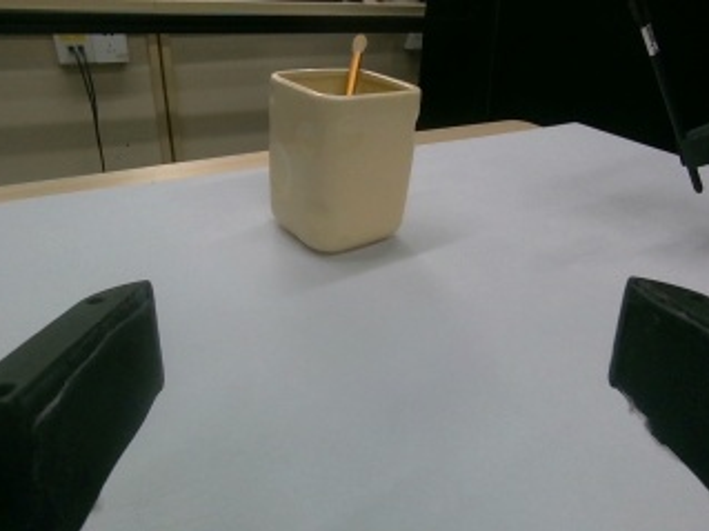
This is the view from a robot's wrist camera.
Query: Actual length of the beige cup located at (338, 136), please. In cm, please.
Result: I'd say 13.6 cm.
Query: Planning a pinch grasp on the beige cup located at (338, 136): how wide is it in cm?
Result: It measures about 9.7 cm.
